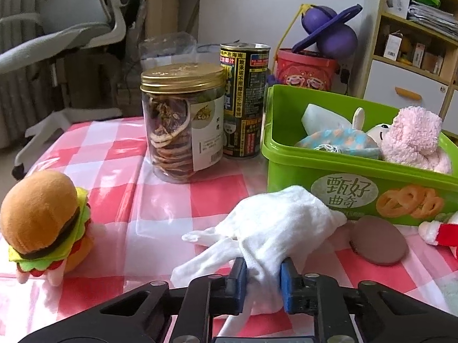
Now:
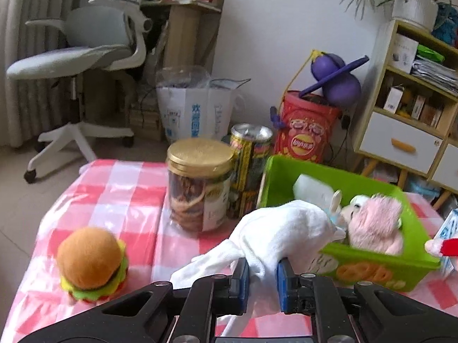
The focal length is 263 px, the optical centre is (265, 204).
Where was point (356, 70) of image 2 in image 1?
[350, 21]
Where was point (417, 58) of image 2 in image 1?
[412, 3]
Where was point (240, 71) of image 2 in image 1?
[226, 36]
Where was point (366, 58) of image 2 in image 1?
[359, 6]
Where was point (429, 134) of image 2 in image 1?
[433, 81]
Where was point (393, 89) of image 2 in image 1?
[391, 36]
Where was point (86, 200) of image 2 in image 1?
[58, 164]
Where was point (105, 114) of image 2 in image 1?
[92, 101]
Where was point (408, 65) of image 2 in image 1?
[403, 11]
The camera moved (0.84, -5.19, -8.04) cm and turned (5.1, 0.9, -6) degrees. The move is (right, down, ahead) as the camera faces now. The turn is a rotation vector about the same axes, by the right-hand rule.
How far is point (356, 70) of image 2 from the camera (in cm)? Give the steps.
Same point in image 1: (350, 21)
Lens distortion: too large to triangulate
Depth: about 109.4 cm
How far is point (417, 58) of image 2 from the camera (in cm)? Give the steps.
Same point in image 1: (412, 3)
Lens distortion: too large to triangulate
Depth: about 81.8 cm
